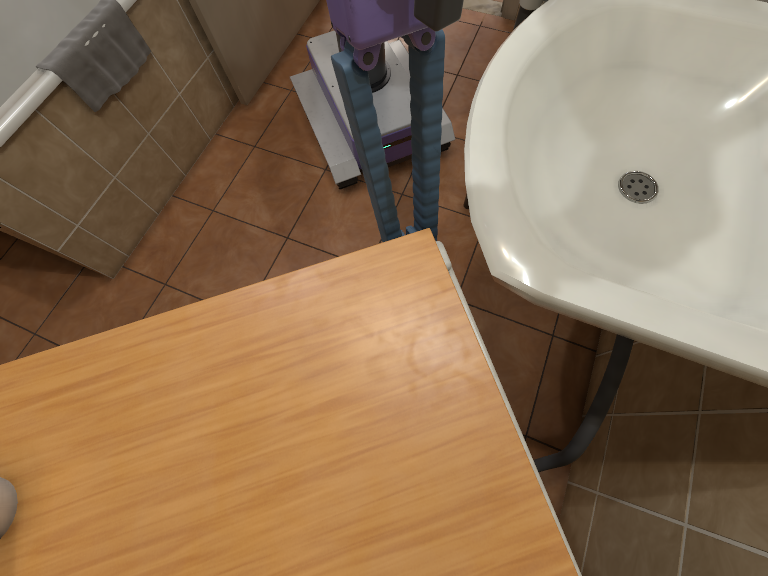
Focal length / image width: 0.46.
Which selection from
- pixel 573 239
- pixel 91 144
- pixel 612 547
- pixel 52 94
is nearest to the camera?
pixel 573 239

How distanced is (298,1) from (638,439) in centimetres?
214.7

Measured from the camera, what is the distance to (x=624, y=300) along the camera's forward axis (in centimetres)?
39.0

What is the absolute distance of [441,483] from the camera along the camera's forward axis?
32.6cm

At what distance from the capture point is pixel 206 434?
348 mm

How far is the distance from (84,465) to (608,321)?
54.1cm

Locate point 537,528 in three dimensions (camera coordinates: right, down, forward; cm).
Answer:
(13.2, 20.7, 31.2)

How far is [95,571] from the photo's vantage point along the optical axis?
0.315 meters

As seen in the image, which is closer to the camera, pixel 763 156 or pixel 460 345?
pixel 460 345

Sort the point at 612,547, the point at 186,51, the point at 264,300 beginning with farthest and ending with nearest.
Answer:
the point at 186,51 > the point at 612,547 > the point at 264,300

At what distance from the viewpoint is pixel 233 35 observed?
4.668 feet

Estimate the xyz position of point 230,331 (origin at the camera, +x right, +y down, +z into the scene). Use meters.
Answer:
(-0.161, 0.046, 0.381)

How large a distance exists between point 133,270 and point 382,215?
4.447 feet

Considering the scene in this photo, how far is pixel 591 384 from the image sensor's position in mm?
1151

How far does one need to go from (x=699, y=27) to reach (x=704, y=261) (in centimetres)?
36.1

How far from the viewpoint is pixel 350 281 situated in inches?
15.53

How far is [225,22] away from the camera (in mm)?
1366

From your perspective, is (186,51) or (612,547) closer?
(612,547)

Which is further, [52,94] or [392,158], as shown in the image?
[392,158]

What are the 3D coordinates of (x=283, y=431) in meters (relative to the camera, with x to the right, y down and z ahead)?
(-0.096, 0.137, 0.346)

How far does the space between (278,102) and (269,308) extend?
5.130ft

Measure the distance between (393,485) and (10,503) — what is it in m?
0.348

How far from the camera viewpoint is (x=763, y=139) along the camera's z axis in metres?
0.538
